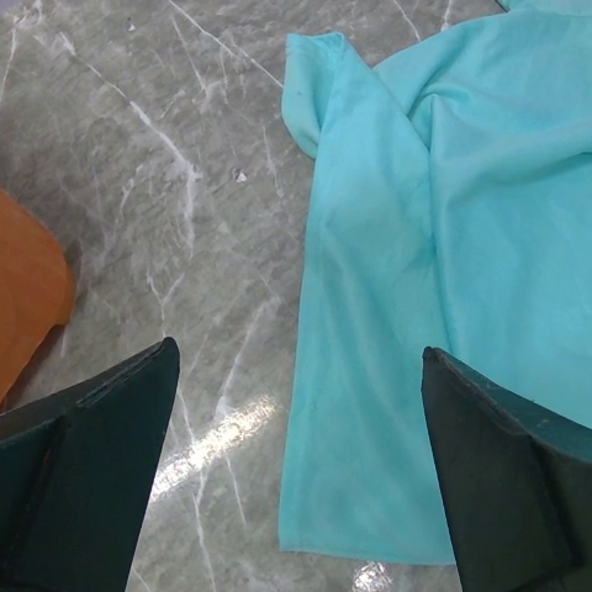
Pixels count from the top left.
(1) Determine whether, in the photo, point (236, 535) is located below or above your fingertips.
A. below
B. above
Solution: A
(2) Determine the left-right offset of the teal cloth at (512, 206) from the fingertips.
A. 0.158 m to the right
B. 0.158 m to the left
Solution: A
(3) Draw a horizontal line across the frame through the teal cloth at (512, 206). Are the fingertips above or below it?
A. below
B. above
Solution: A
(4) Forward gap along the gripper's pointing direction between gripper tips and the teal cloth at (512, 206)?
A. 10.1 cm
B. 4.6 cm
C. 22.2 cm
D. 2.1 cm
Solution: C
